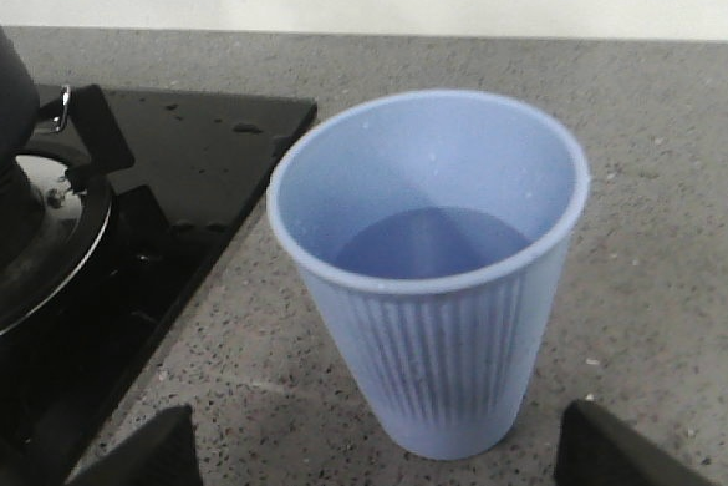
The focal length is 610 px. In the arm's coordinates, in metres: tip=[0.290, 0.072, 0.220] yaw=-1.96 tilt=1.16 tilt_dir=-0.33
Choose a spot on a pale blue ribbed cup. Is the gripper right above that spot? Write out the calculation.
Pale blue ribbed cup: pixel (437, 348)
Going straight down, the gripper lands: below the picture
Gap right in the picture: about 0.012 m
Gap up in the picture: about 0.034 m
Picture right, in the arm's axes = (cos(yaw), sin(yaw)) = (cos(-1.96), sin(-1.96)) = (-0.379, -0.925)
Picture up, in the arm's axes = (-sin(yaw), cos(yaw)) = (0.925, -0.379)
Move = gap right * picture right + gap up * picture up = 0.012 * (-0.379, -0.925) + 0.034 * (0.925, -0.379) = (0.027, -0.024) m
Target = tip + move = (0.290, 0.072) + (0.027, -0.024) = (0.317, 0.048) m
Distance to move = sqrt(0.027^2 + (-0.024)^2) = 0.036 m
Lined up (within 0.02 m)? 0.036 >= 0.02, so no
